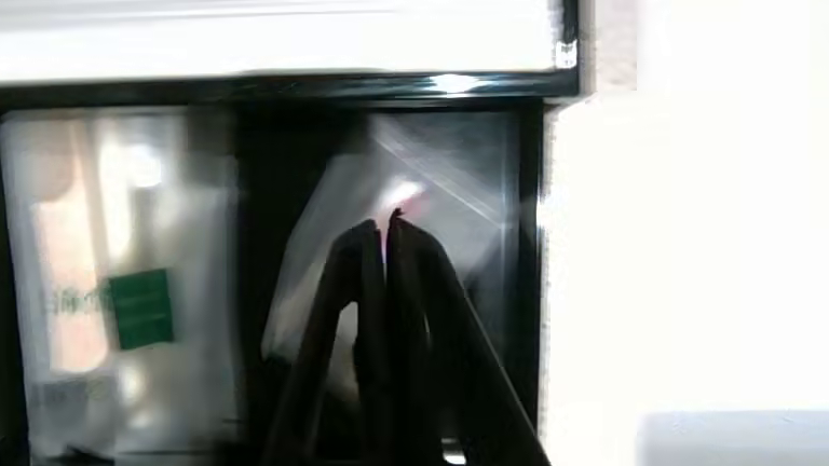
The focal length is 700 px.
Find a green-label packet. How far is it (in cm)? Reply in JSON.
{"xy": [120, 303], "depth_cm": 26.4}
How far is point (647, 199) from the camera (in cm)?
27.6
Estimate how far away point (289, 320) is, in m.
0.262
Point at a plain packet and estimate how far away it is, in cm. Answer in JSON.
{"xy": [456, 175], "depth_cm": 24.8}
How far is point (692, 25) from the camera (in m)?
0.377
